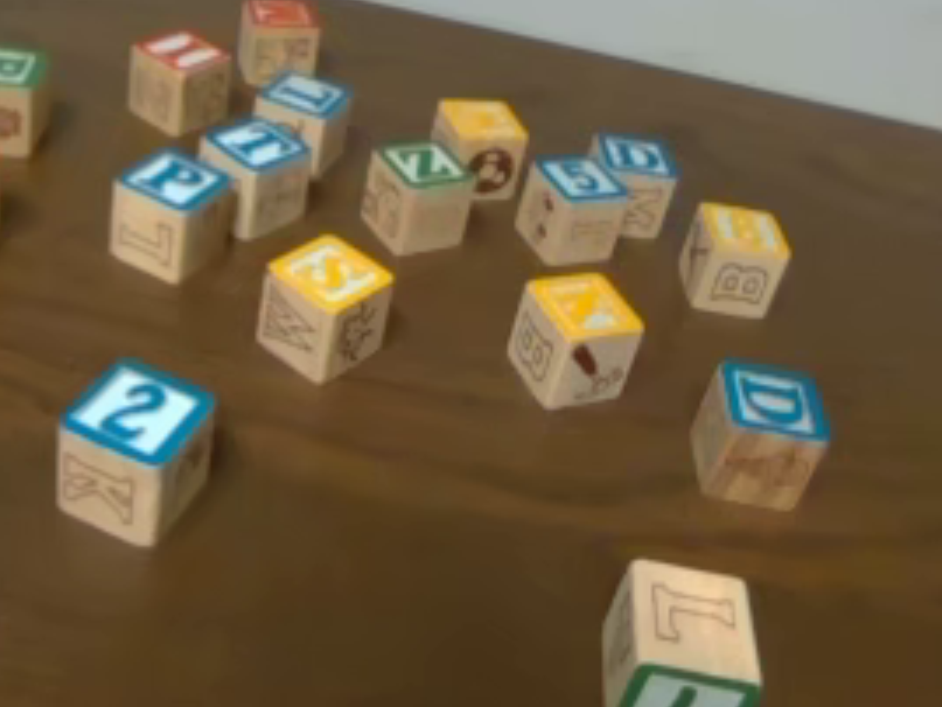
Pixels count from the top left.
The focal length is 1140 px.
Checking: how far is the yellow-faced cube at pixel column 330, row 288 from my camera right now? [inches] 13.7 inches
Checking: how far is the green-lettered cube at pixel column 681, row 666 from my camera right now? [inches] 10.3 inches
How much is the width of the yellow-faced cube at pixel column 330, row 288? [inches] 1.8 inches
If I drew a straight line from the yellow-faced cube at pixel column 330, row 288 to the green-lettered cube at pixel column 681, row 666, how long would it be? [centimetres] 14.9 centimetres
